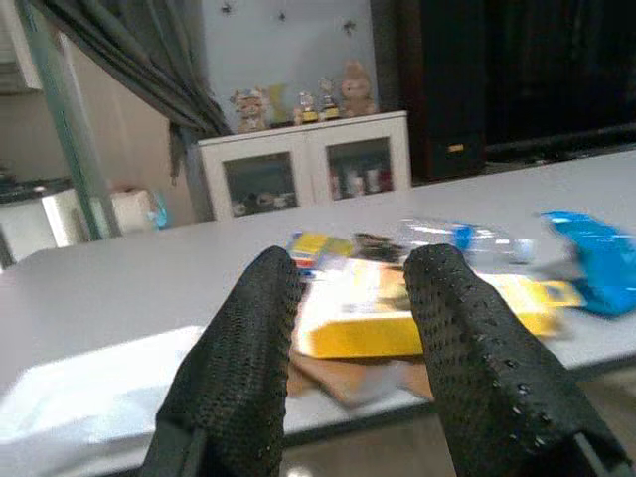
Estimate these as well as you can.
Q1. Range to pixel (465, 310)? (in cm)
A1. 7.0 centimeters

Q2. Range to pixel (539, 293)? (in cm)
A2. 31.7 centimeters

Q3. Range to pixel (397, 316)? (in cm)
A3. 29.4 centimeters

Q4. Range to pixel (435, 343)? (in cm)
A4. 8.0 centimeters

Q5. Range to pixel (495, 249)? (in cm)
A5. 46.3 centimeters

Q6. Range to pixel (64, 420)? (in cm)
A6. 26.1 centimeters

